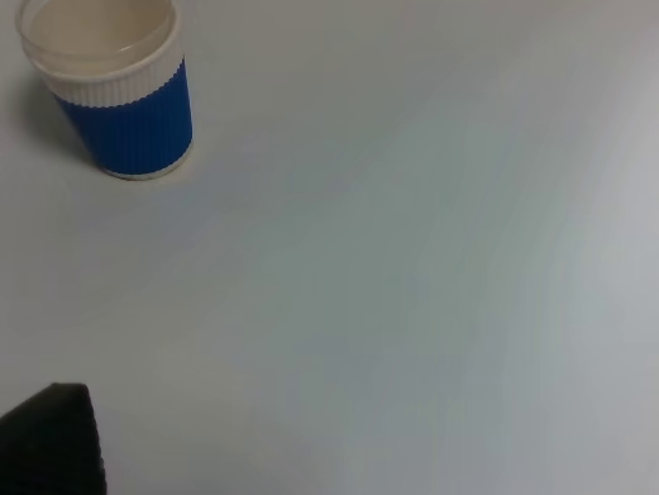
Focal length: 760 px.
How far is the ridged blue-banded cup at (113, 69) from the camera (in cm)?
37.7
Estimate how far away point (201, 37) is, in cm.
50.8
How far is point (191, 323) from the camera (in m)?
0.381
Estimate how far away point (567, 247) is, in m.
0.419
